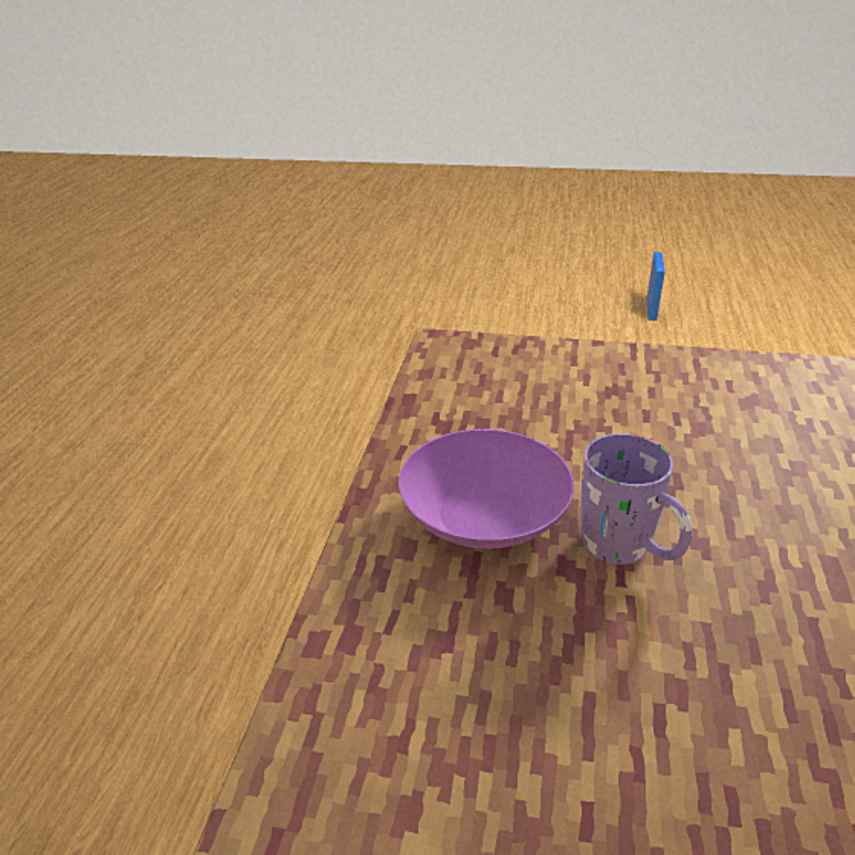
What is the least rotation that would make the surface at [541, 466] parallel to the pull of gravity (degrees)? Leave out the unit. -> 39
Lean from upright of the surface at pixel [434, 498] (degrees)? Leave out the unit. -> 54
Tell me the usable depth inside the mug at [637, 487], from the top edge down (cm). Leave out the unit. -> 10
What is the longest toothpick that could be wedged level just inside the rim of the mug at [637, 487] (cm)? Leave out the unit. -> 7
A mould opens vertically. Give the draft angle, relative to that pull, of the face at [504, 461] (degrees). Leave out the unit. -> 47
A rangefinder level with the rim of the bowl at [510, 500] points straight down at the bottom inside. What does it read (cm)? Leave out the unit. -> 4
